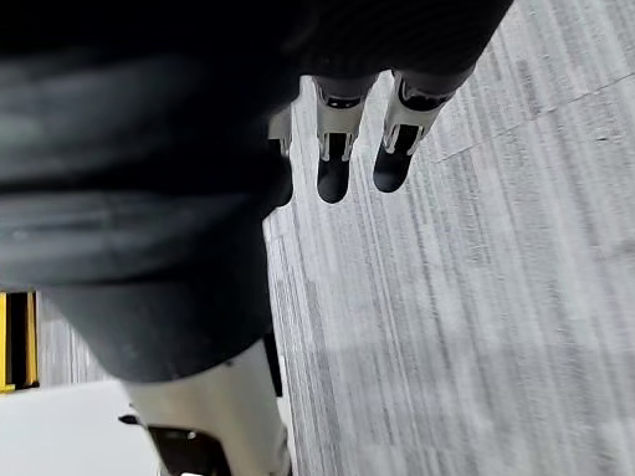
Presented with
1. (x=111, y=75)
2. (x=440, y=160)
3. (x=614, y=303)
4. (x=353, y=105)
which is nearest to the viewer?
(x=111, y=75)

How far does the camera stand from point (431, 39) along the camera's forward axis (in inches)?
2.60

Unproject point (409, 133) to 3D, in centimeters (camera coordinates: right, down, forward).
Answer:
(3.3, -3.8, 14.0)

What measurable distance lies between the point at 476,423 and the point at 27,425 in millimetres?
556

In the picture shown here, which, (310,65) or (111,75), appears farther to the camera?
(310,65)

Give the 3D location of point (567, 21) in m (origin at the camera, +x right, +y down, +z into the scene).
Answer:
(0.289, -0.251, 0.456)

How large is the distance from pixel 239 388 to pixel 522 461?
0.522 meters

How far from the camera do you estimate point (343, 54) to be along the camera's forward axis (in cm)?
6.4

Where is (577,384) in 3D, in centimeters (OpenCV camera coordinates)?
(28.8, 16.3, 41.7)

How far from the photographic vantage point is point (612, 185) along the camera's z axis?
1.357 ft

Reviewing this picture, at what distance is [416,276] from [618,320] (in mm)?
236

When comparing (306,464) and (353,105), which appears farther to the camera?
(306,464)

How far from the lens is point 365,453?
0.603 metres

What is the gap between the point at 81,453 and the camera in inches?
18.03

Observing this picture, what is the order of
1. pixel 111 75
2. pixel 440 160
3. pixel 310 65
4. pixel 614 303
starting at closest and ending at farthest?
pixel 111 75
pixel 310 65
pixel 614 303
pixel 440 160

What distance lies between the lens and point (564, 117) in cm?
45.0

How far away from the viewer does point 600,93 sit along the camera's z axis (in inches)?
16.87

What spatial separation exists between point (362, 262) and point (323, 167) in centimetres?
47.9

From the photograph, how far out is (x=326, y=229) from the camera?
709mm

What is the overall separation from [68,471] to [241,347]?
0.553m

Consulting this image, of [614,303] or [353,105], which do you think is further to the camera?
[614,303]

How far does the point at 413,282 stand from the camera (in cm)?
56.5

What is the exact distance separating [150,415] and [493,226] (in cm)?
50.3
